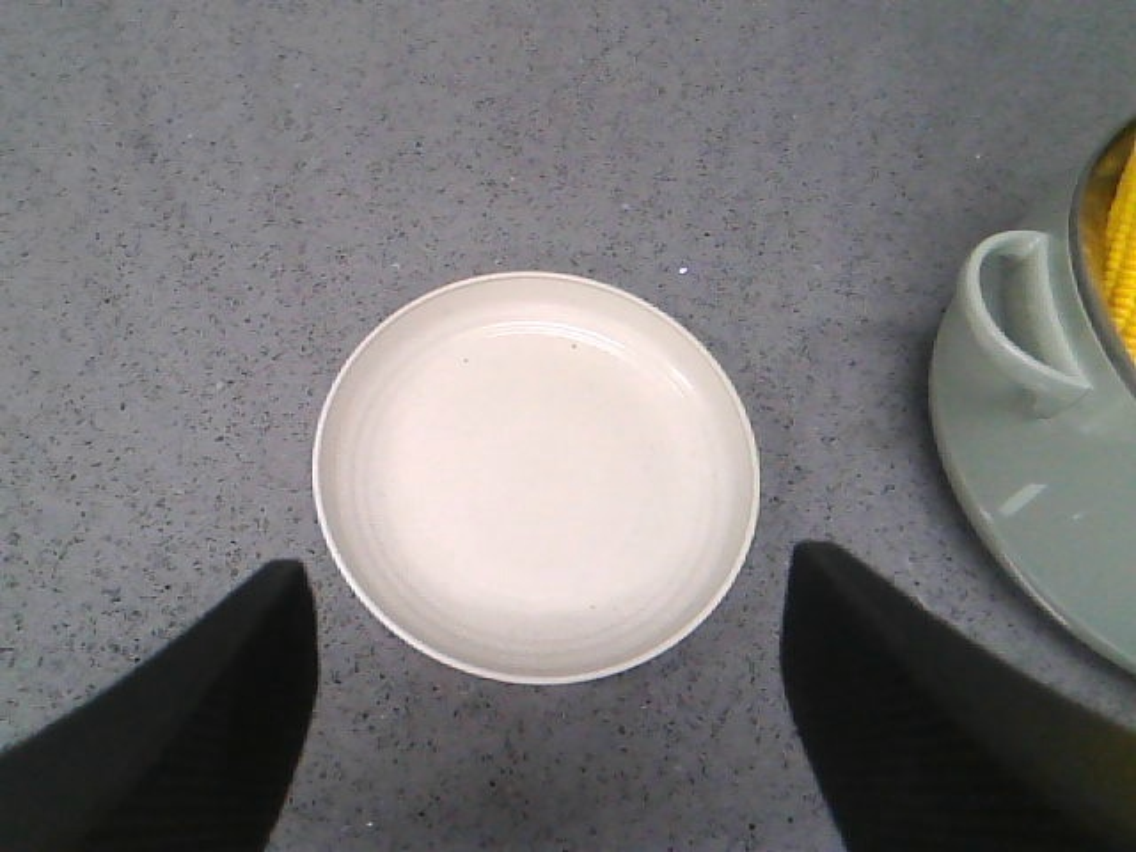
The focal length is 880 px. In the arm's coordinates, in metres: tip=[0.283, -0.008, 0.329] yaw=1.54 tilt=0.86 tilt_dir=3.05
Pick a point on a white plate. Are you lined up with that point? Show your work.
White plate: at (535, 462)
Spot straight below the gripper: (482, 765)
Error right in the picture ≈ 0.019 m
Error up in the picture ≈ 0.127 m
Picture right, in the arm's axes = (cos(yaw), sin(yaw)) = (cos(1.54), sin(1.54)) = (0.031, 1.000)
Picture up, in the arm's axes = (-sin(yaw), cos(yaw)) = (-1.000, 0.031)
Move = error right × picture right + error up × picture up = 0.019 × (0.031, 1.000) + 0.127 × (-1.000, 0.031) = (-0.126, 0.023) m
Goal = tip + move = (0.283, -0.008) + (-0.126, 0.023) = (0.157, 0.015) m
Distance to move = √((-0.126)² + 0.023²) = 0.128 m
Lined up (within 0.02 m)? 0.128 ≥ 0.02, so no
